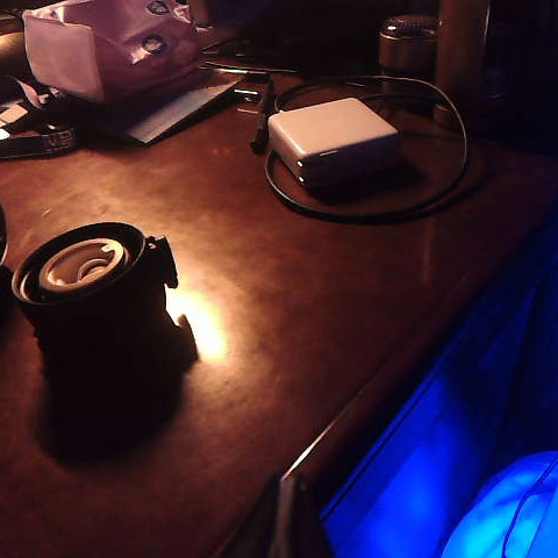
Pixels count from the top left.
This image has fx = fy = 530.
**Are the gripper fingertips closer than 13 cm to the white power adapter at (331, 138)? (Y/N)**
N

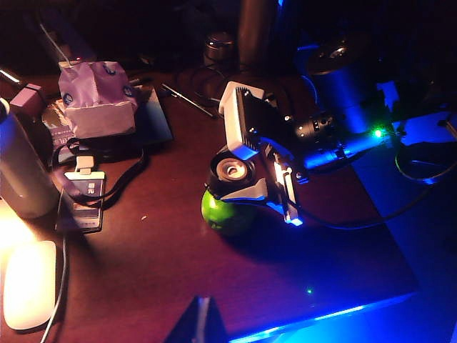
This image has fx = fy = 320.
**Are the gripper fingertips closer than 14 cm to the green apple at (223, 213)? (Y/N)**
N

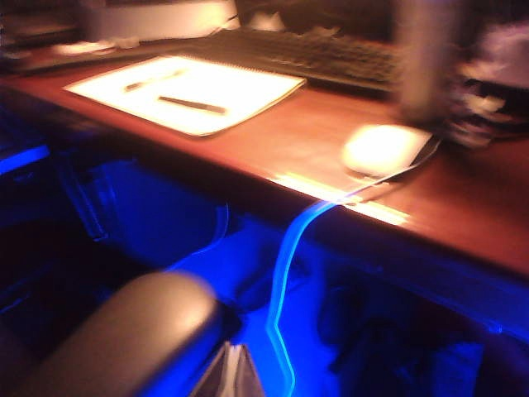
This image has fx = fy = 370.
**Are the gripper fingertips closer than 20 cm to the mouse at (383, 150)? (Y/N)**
N

